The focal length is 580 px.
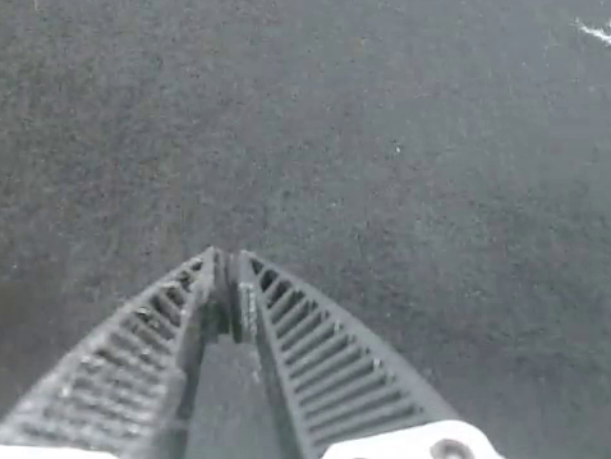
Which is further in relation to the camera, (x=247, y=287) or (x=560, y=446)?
(x=560, y=446)

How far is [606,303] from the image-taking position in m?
0.20

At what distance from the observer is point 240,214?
0.19m

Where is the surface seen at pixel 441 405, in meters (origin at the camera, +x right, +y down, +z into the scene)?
(0.020, 0.026, 0.090)

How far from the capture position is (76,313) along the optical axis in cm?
17.3

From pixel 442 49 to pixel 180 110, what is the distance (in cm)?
10.7

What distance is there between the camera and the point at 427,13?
9.33 inches

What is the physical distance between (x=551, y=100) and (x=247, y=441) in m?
0.17

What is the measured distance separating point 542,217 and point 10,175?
0.18 metres

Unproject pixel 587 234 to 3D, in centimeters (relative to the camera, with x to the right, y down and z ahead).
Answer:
(9.6, 0.1, 20.5)

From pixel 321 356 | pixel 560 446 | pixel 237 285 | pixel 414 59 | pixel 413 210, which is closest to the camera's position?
pixel 321 356

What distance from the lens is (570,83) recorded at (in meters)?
0.23

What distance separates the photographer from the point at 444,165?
0.21 metres

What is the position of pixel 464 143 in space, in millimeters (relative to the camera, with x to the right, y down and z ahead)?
(58, -31, 214)

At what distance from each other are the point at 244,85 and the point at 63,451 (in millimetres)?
160

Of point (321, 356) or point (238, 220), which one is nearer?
point (321, 356)

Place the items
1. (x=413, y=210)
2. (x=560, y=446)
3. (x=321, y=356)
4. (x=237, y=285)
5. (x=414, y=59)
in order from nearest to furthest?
(x=321, y=356)
(x=237, y=285)
(x=560, y=446)
(x=413, y=210)
(x=414, y=59)

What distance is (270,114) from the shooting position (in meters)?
0.21

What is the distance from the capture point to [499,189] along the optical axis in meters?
0.21

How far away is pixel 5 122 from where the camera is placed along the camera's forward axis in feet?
0.64

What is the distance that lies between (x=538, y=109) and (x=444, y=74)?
38 mm

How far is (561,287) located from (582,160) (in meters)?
0.05

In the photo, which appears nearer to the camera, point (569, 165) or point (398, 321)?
point (398, 321)
